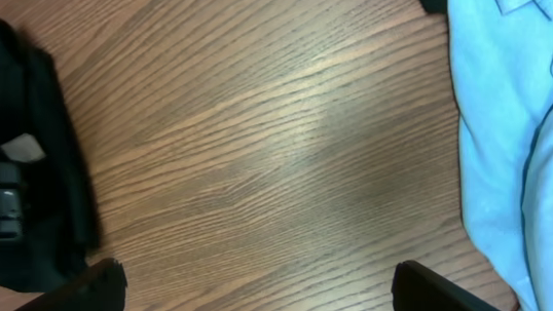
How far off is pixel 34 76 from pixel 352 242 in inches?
13.92

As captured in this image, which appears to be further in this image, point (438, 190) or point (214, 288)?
point (214, 288)

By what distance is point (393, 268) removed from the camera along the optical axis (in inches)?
11.79

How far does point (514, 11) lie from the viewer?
236 millimetres

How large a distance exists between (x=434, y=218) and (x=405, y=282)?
0.721ft

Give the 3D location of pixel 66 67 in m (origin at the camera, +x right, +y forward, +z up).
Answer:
(-0.218, 0.333, 0.092)

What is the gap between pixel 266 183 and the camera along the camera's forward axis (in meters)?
0.31

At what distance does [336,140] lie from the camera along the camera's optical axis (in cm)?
29.1

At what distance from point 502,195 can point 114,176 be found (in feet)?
1.16

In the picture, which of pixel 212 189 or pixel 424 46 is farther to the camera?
pixel 212 189

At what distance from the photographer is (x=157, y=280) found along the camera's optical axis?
352 millimetres

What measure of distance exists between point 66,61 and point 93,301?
0.34m

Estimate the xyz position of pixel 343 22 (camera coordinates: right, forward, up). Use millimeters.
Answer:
(54, 274, 109)

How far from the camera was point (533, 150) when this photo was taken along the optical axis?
257 millimetres

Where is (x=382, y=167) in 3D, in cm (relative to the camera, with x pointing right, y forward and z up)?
(8.9, 28.7, -1.0)

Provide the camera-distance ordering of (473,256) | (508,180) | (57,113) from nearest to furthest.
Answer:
(508,180) → (473,256) → (57,113)

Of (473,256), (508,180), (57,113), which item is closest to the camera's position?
(508,180)

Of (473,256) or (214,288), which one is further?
(214,288)

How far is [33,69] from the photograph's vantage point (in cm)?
32.5

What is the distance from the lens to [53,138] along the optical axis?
330mm

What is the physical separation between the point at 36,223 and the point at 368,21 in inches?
14.90

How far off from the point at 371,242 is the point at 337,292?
59 mm

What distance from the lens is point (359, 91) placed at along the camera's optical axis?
0.28 metres
